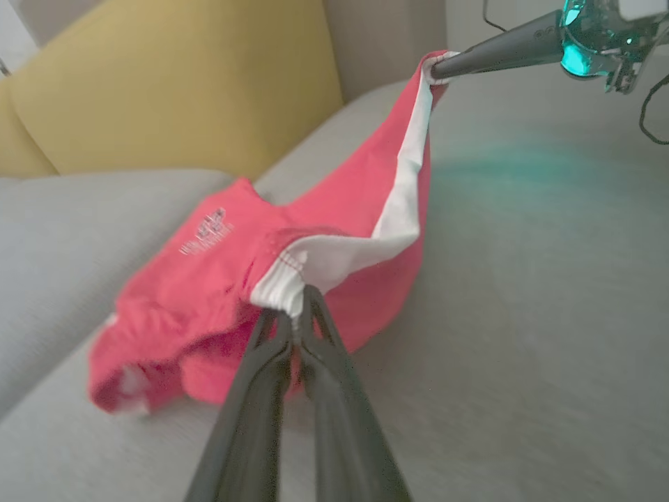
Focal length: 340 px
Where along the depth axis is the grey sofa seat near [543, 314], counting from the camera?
199mm

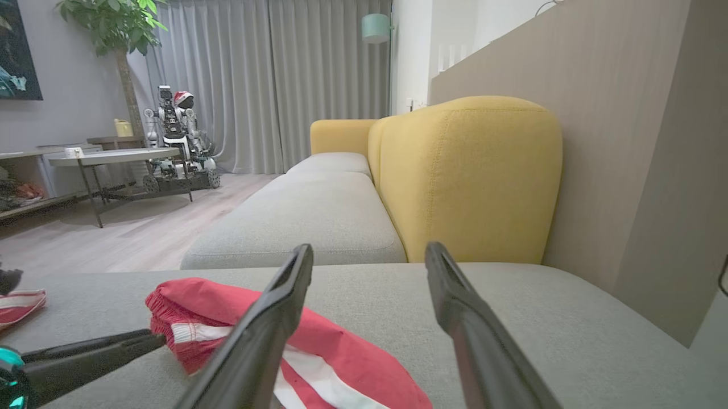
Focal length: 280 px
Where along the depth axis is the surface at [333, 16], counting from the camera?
3170mm

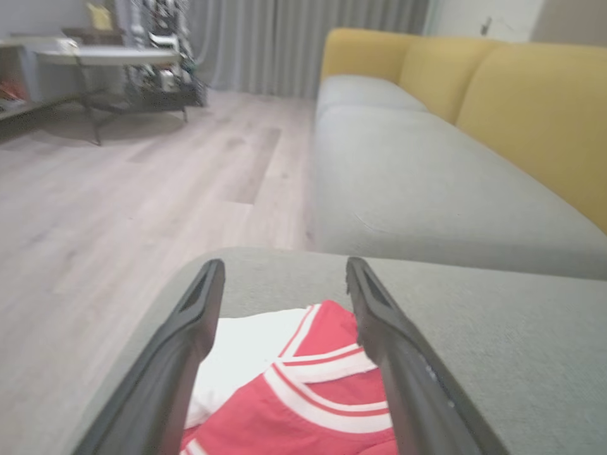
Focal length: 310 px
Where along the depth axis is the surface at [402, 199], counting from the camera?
627mm

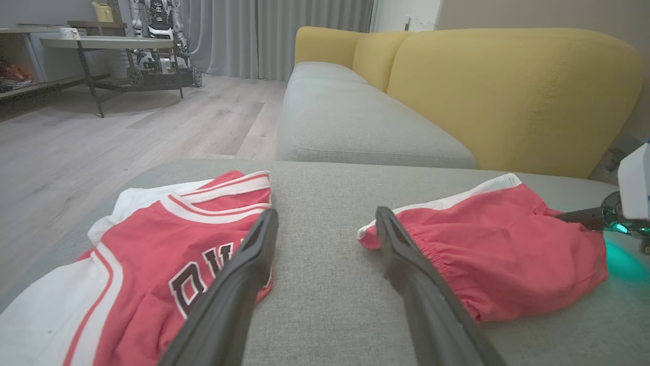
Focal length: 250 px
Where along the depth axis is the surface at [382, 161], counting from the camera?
650mm

